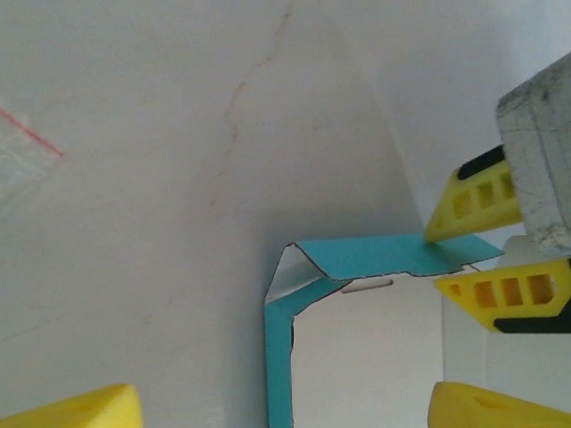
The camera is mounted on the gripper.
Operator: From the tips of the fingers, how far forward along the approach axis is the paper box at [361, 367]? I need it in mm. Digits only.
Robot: 97
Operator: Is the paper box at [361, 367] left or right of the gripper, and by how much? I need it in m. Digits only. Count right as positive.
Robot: 0.041
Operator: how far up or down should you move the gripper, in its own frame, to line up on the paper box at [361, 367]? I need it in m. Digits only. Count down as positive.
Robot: 0.075
